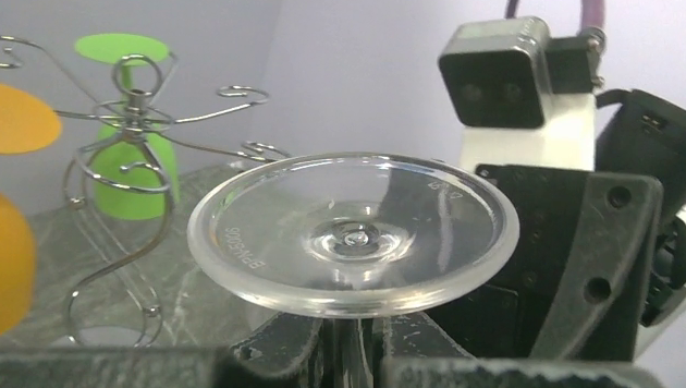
The difference in camera distance, pixel <236, 8> minus pixel <70, 89>, is 0.171 m.
From the viewpoint of this photo, pixel <613, 263> is 0.141 m away.
In the comparison between pixel <651, 352> and pixel <444, 347>, the closer to the camera is pixel <444, 347>.
From the viewpoint of this photo, pixel <427, 41> is 0.807 m away.
From the lens, pixel <57, 249> is about 0.678 m away.
